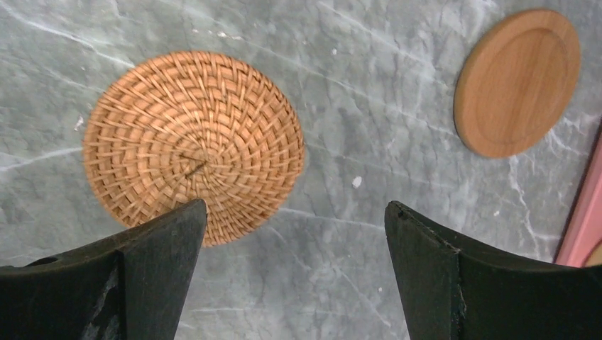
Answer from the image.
Question: Next: the spot at pixel (x=386, y=316) or the spot at pixel (x=292, y=195), which is closer to the camera?
Answer: The spot at pixel (x=292, y=195)

Question: Between the spot at pixel (x=380, y=17) and the spot at pixel (x=331, y=178), how far is it? A rough figure will do.
Answer: 9 cm

Question: What is the direct line distance between the spot at pixel (x=187, y=242) and the spot at pixel (x=359, y=115)? A rough figure will do.
Answer: 11 cm

Question: For my depth test, please say which of the spot at pixel (x=187, y=242) and the spot at pixel (x=380, y=17) is the farther object.
Answer: The spot at pixel (x=380, y=17)

Question: From where this photo was taken, how far away is the spot at pixel (x=324, y=37)? A rough figure will do.
Answer: 15 cm

Question: Camera distance of the spot at pixel (x=359, y=115)? A rough figure will do.
Answer: 17 cm

Question: Calculate the distance from the spot at pixel (x=324, y=37) to the spot at pixel (x=386, y=316). A rough figure will do.
Answer: 21 cm

